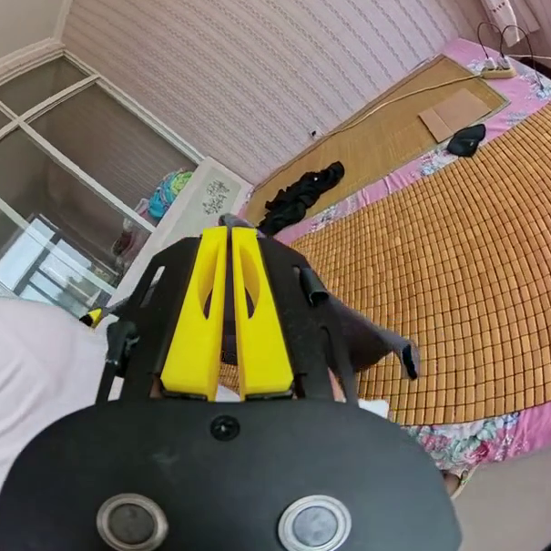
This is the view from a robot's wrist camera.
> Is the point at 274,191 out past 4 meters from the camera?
no
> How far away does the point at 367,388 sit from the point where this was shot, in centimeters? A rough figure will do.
67 centimeters
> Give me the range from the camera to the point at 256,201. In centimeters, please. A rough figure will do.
208 centimeters
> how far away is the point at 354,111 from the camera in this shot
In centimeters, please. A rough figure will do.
159 centimeters
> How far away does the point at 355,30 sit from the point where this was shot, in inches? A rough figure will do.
44 inches
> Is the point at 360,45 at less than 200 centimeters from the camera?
yes
